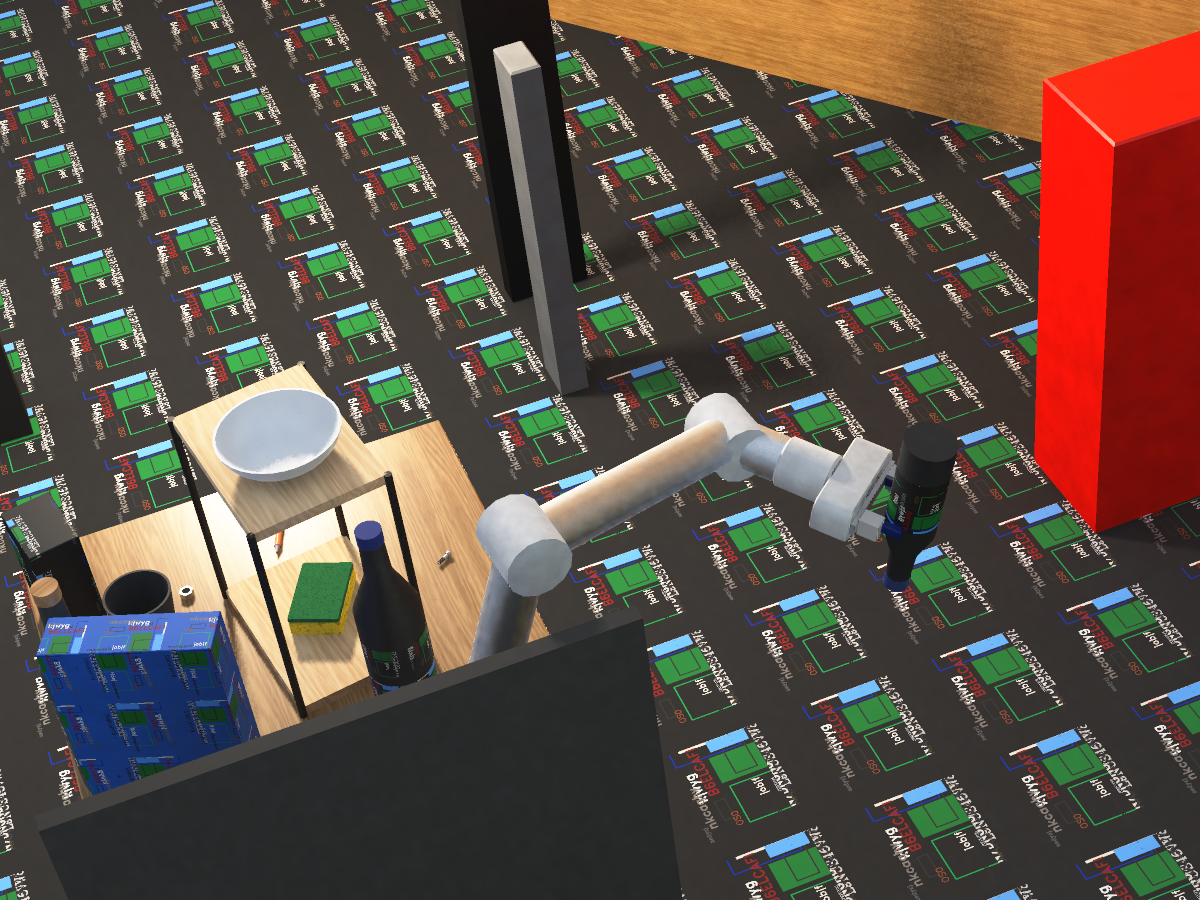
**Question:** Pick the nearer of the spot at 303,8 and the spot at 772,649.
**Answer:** the spot at 772,649

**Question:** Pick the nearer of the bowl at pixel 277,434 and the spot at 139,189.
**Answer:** the bowl at pixel 277,434

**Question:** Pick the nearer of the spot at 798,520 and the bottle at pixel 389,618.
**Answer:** the bottle at pixel 389,618

